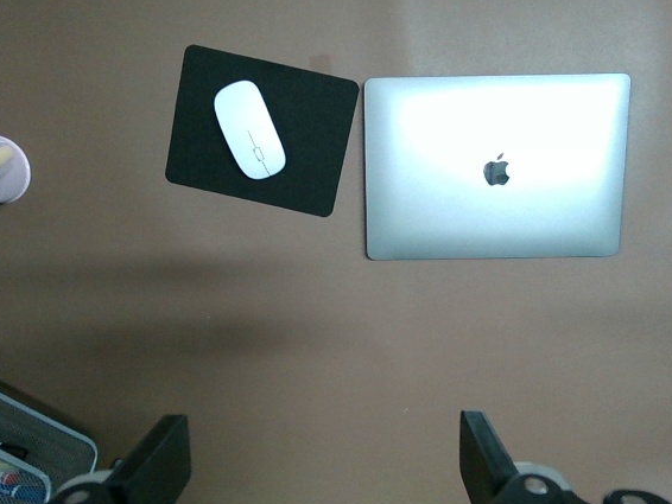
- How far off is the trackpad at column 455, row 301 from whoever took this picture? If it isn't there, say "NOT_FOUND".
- NOT_FOUND
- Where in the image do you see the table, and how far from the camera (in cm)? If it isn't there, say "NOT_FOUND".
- column 316, row 471, 61.2 cm
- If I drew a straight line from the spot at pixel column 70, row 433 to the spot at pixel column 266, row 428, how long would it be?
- 24.7 cm.
